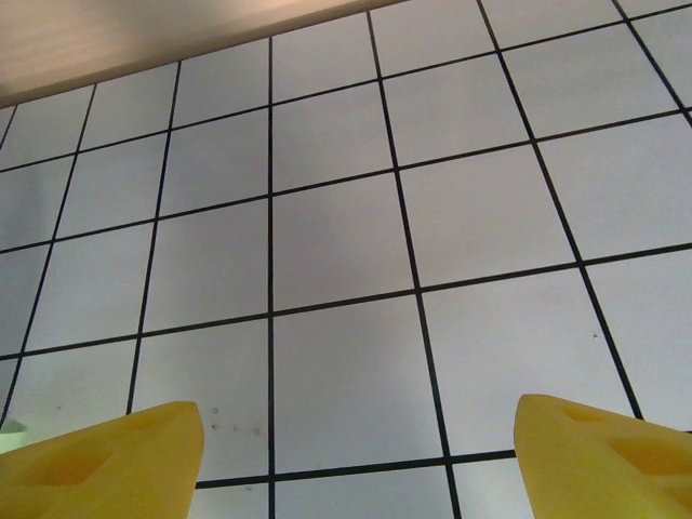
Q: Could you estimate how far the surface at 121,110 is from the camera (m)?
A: 0.426 m.
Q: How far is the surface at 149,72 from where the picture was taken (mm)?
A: The depth is 445 mm.
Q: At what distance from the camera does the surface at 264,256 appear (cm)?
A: Close to 31.1 cm.
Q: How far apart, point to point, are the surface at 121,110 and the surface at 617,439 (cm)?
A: I'd say 48.3 cm.
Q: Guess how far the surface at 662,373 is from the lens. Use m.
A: About 0.225 m.
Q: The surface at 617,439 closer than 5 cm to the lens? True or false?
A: false
